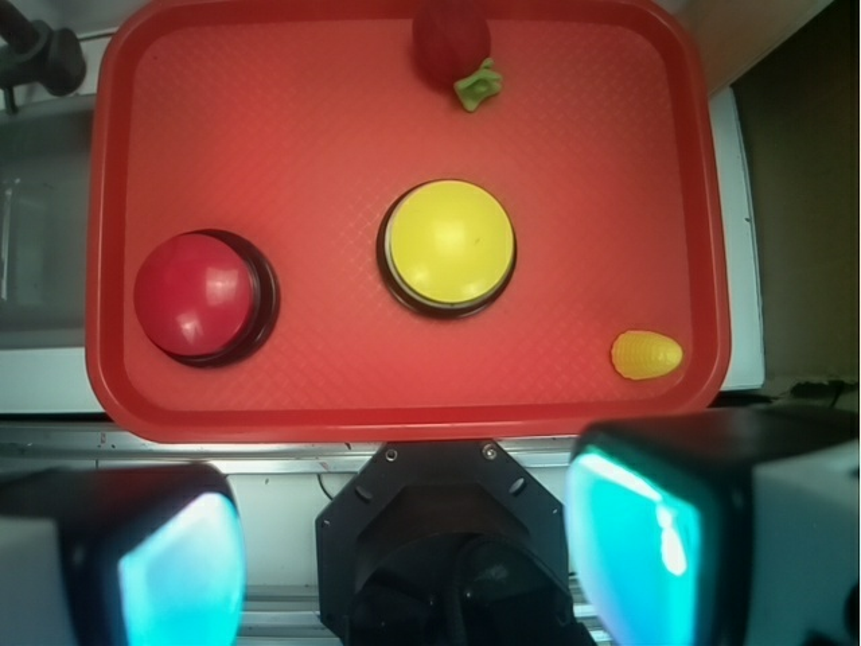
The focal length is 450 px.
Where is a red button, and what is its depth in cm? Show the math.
Position in the image: (193, 288)
Edge pixels: (194, 233), (194, 355)
Size in the image = 355 - 233 = 122 px
True size ≈ 7.0 cm
Depth = focal length × true size / size in the image = 450 × 7.0 / 122 = 25.8 cm
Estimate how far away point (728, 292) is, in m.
0.28
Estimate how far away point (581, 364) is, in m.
0.28
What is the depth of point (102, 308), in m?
0.27
